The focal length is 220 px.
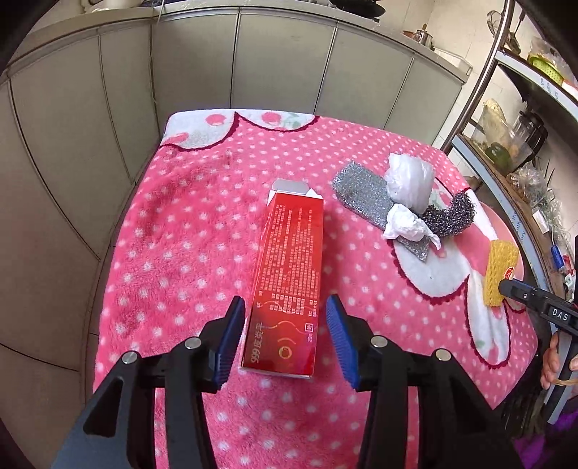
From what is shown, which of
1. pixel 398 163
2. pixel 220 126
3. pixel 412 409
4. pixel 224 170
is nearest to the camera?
pixel 412 409

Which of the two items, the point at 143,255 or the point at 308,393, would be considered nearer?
the point at 308,393

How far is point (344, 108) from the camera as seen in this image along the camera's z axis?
910mm

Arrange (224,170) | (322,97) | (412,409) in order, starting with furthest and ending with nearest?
(322,97) > (224,170) > (412,409)

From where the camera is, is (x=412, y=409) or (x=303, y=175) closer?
(x=412, y=409)

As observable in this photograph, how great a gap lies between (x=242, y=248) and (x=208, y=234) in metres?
0.031

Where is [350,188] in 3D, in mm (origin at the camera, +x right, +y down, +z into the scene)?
(67, -60, 226)

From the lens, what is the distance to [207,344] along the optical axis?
0.252 ft

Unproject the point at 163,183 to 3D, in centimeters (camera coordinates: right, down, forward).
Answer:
(-11.9, -5.9, 18.6)

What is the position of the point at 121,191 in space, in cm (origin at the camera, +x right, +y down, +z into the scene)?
(-62.7, -20.4, 65.8)

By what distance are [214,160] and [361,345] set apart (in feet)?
0.724

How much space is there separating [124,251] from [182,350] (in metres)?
0.120

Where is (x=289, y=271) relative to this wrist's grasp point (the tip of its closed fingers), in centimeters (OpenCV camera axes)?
(0.2, -1.9, 0.4)

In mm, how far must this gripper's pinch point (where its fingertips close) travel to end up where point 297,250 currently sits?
34

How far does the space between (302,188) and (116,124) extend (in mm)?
766

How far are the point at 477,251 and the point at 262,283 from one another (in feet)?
0.992

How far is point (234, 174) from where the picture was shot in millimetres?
220

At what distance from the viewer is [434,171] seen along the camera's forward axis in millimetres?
189

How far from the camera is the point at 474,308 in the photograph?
17.7 cm

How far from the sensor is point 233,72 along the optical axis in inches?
28.32

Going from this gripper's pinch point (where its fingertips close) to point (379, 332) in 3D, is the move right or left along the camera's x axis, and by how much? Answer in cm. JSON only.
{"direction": "right", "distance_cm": 7.1}

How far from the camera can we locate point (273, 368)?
0.348ft

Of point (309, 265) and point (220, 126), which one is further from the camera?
point (220, 126)

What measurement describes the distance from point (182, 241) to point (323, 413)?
16.3cm

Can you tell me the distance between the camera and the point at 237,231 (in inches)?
7.16

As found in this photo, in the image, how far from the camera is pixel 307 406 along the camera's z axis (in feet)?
0.376

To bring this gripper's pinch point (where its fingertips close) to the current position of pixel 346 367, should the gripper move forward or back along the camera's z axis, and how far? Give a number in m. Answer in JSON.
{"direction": "back", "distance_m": 0.056}
